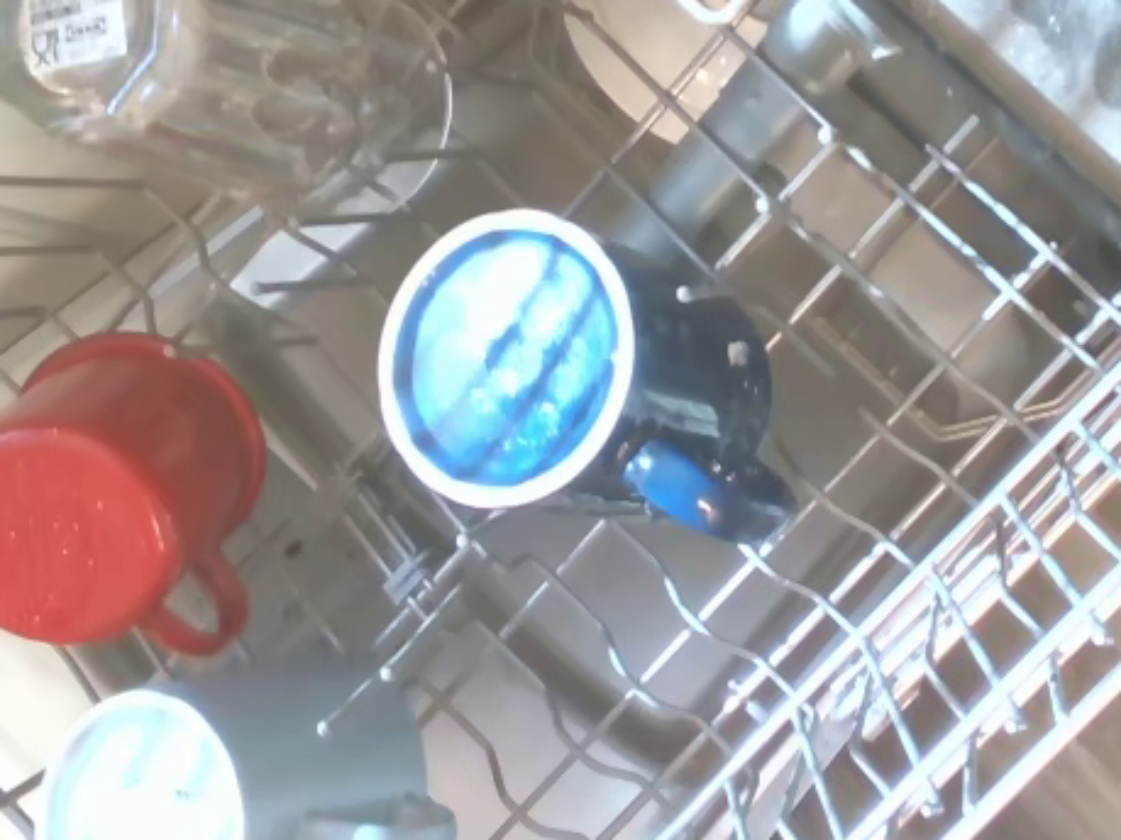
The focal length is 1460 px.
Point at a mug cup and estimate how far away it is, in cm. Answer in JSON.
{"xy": [106, 487], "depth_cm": 47.3}
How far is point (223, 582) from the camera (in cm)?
52.6
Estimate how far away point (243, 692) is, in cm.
45.5
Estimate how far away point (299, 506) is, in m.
0.554
